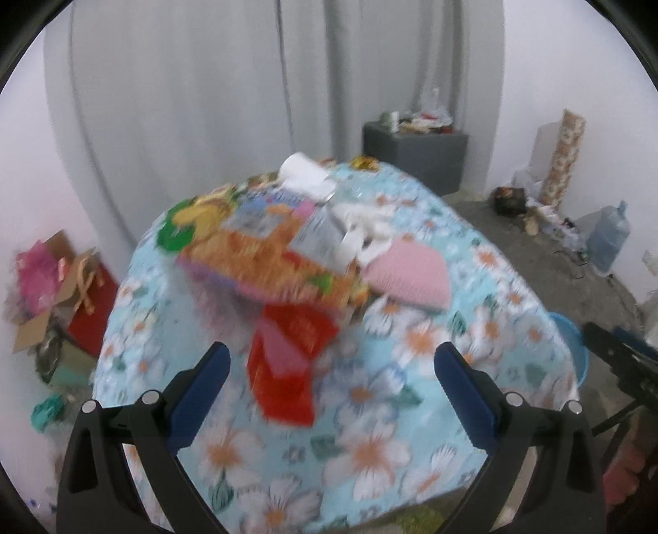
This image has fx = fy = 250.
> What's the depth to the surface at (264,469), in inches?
5.6 inches
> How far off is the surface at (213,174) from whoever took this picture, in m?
0.948 metres
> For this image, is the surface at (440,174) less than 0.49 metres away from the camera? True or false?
false
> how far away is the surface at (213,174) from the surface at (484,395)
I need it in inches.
45.1 inches
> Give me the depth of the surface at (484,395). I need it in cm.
6.4 centimetres
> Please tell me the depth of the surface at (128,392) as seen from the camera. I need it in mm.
182 millimetres
